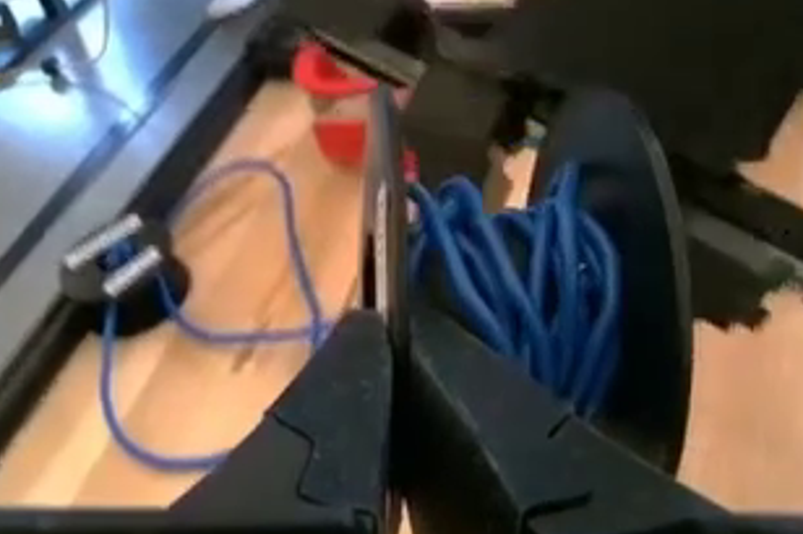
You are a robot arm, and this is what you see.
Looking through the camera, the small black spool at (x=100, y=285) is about 0.471 m away.
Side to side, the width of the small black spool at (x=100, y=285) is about 0.060 m.
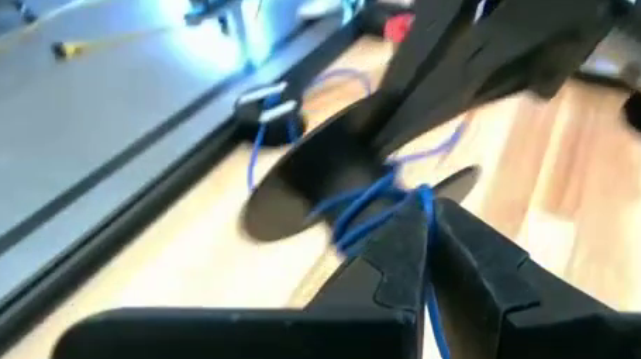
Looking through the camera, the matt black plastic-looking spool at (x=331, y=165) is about 0.153 m away.
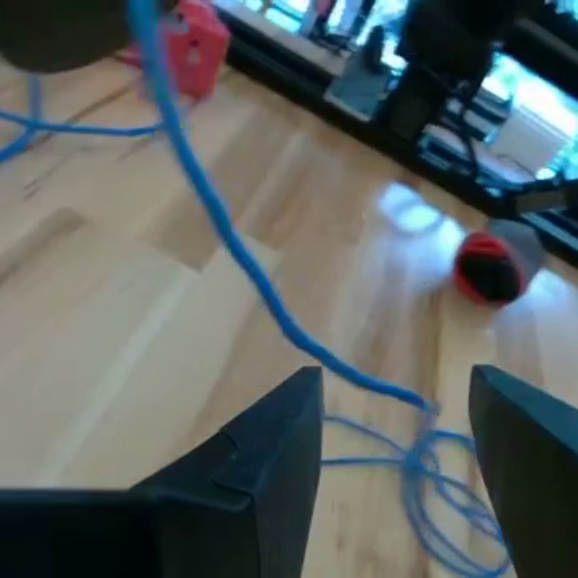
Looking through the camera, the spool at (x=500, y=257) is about 0.392 m away.
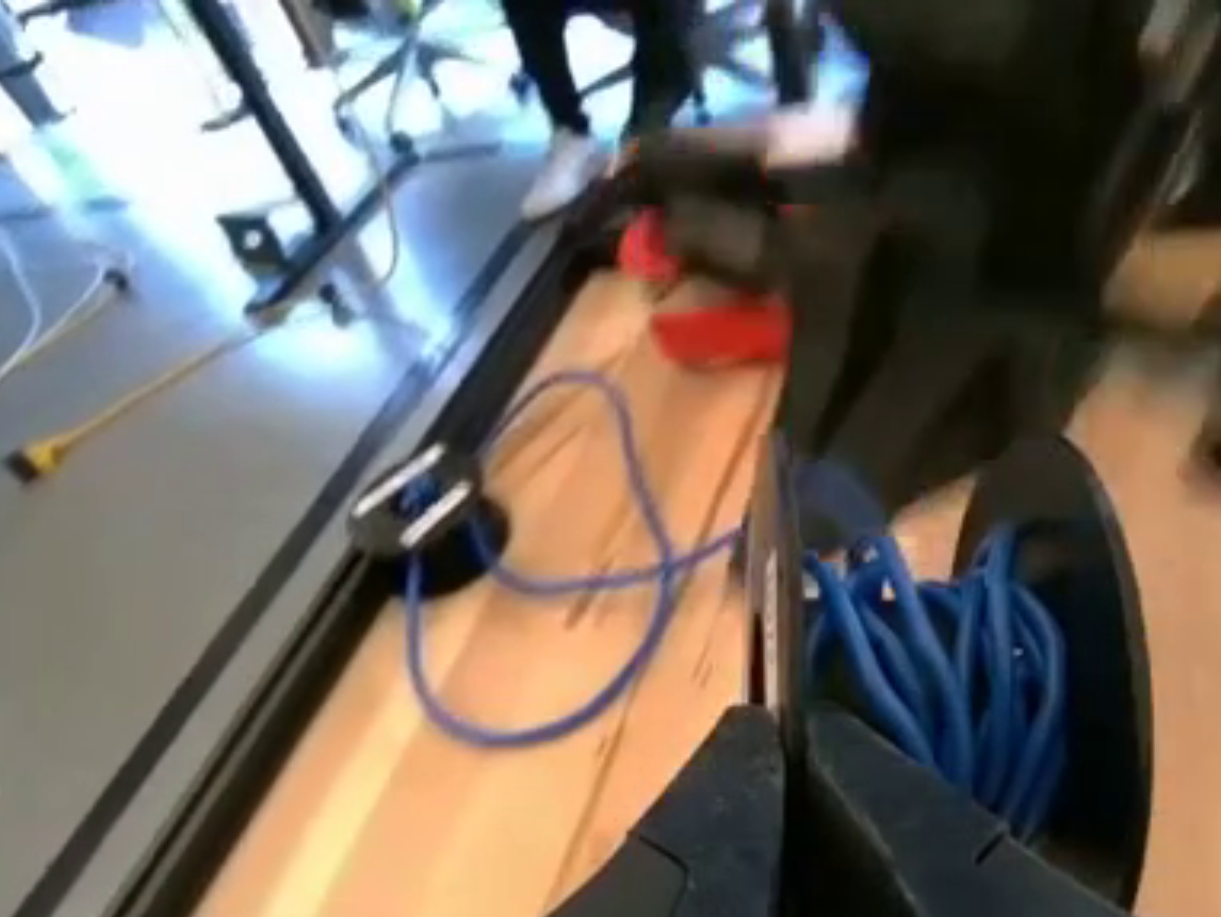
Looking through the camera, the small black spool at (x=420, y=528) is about 0.465 m away.
